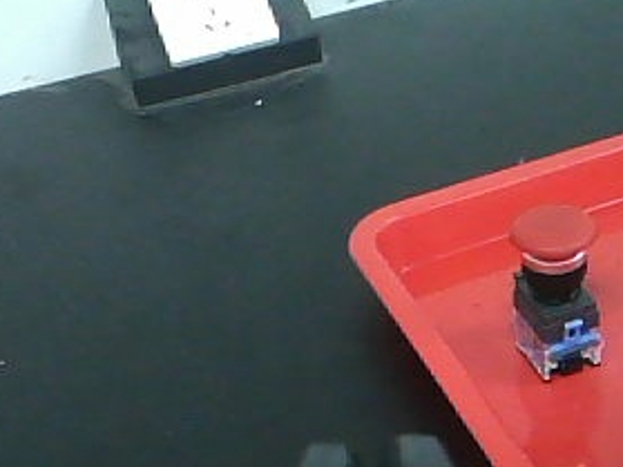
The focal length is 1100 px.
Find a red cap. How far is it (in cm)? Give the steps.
Position in the image: (552, 237)
Edges: (512, 239), (592, 239)
Size in the image = 592 - 512 = 80 px
Actual size ≈ 3.5 cm
Distance = focal length * actual size / size in the image = 1100 * 3.5 / 80 = 48.1 cm
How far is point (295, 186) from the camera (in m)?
0.703
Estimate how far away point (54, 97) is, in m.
0.859
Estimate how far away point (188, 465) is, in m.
0.502
